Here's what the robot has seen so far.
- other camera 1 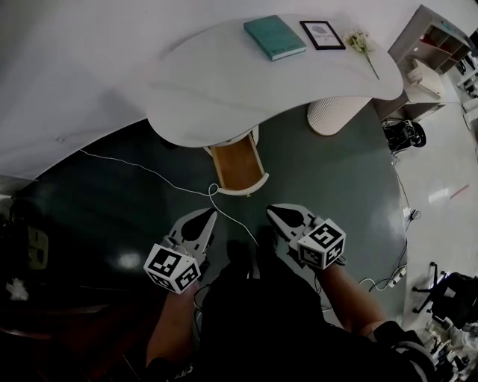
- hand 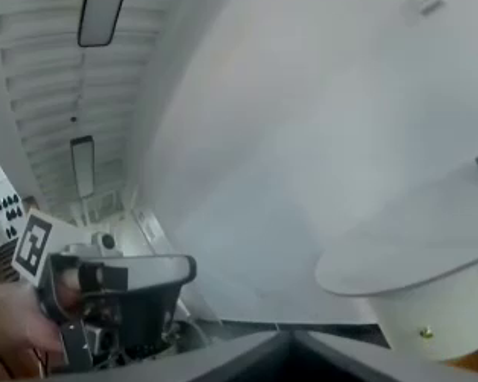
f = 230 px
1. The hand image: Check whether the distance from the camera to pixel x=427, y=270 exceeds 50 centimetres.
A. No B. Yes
A.
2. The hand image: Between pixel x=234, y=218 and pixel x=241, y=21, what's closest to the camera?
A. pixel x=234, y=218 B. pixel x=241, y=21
B.
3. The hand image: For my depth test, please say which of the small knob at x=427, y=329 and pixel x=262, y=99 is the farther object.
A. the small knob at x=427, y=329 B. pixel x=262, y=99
B.
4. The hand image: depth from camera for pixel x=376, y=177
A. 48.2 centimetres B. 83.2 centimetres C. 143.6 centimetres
B.
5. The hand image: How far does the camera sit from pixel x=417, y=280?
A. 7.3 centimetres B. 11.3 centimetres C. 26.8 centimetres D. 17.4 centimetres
C.
